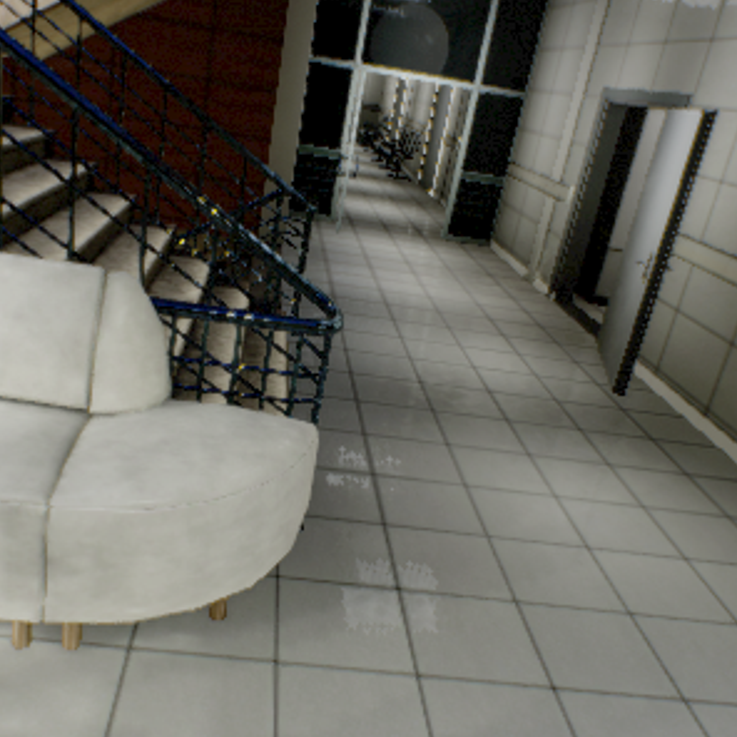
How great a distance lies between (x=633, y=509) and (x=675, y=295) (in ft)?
8.56

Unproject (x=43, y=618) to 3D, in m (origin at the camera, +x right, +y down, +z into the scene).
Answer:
(-1.04, 0.80, 2.45)

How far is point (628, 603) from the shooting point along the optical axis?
11.4 feet

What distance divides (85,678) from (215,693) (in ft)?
1.36

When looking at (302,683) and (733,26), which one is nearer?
(302,683)

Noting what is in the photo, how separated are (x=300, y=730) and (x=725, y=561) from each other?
8.28 ft

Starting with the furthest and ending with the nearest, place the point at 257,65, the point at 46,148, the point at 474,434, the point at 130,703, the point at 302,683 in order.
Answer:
the point at 257,65 > the point at 46,148 > the point at 474,434 > the point at 302,683 > the point at 130,703

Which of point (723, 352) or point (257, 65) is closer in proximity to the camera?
point (723, 352)

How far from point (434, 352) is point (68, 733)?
4.52m

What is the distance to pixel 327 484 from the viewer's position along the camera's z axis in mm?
3971

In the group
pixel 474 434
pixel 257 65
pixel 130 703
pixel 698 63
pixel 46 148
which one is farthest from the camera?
pixel 257 65

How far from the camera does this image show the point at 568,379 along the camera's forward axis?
632cm

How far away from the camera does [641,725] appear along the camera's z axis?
2753 millimetres

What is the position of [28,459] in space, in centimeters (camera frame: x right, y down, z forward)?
(-109, 29, 247)

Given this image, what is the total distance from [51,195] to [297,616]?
2.84 meters

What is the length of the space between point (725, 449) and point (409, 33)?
7210 mm

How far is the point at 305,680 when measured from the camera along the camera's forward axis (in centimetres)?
263

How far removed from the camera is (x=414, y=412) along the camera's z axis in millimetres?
5101

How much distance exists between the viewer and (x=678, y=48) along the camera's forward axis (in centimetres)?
696

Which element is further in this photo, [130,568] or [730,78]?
[730,78]

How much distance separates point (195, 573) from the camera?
2.56 metres

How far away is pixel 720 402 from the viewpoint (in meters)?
5.59

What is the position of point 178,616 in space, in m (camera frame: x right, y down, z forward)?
(-0.70, 0.90, 2.82)
